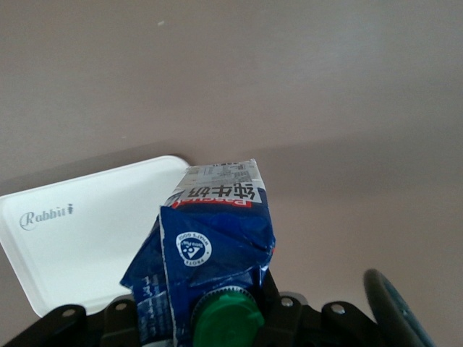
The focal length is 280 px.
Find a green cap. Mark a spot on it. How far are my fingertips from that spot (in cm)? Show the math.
Where the fingertips would meet: pixel (214, 276), depth ~ 16.4 cm
Green cap: pixel (227, 319), depth ~ 10.3 cm
Forward = object depth - fingertip depth = 10.3 - 16.4 = -6.1 cm
Right of the fingertips ~ 0.9 cm
Down from the fingertips ~ -0.6 cm
Total distance = sqrt(forward**2 + right**2 + down**2) = sqrt((-6.1)**2 + 0.9**2 + (-0.6)**2) = 6.2 cm
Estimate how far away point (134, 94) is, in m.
0.380
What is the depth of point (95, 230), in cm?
42.1
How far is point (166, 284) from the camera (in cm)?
11.4
